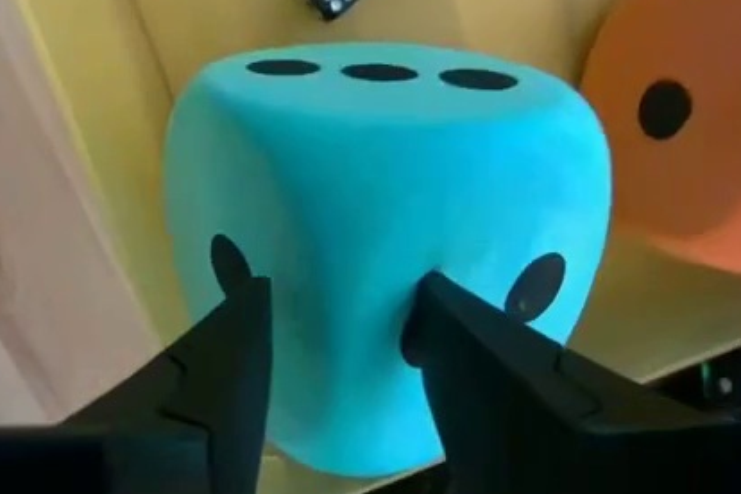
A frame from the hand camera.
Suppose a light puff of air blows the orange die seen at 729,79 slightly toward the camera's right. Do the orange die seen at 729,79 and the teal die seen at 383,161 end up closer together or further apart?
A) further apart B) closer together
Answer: A)
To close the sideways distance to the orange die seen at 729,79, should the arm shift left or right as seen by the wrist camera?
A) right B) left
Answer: A)
